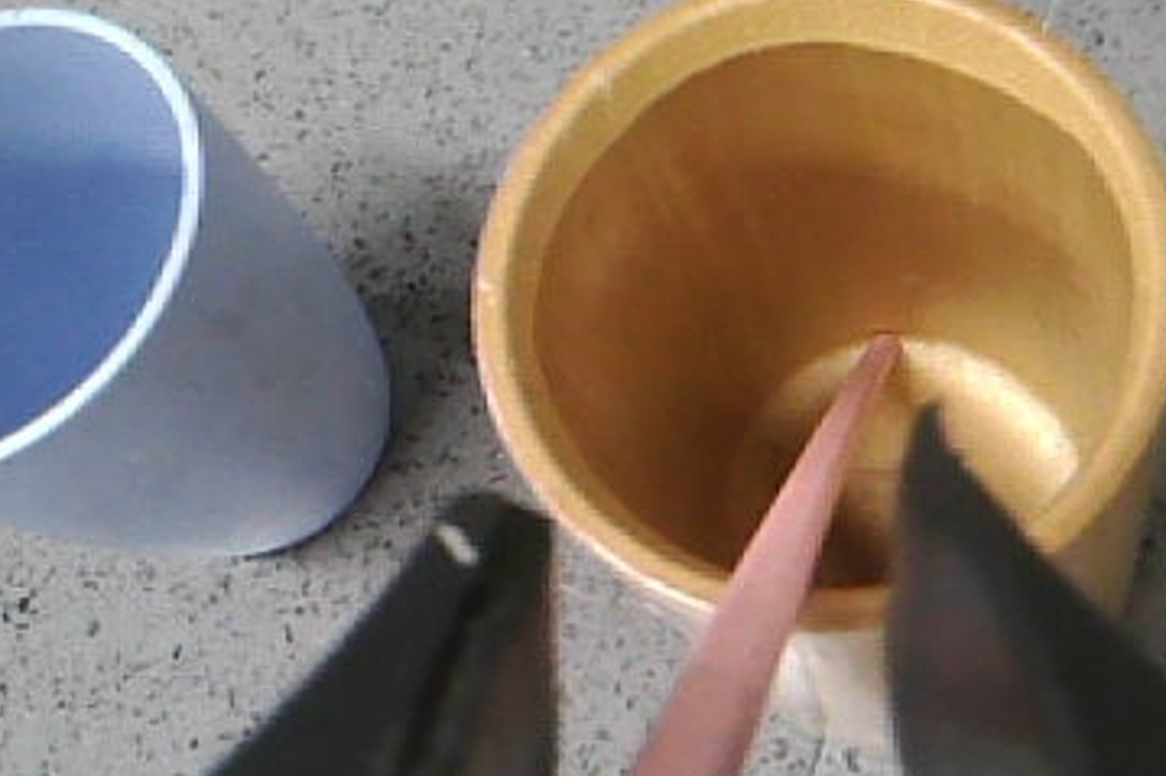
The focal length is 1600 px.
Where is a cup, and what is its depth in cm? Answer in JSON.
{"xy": [30, 303], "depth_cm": 30.1}
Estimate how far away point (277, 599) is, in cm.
32.0
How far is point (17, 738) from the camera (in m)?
0.319
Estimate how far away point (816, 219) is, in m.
0.248
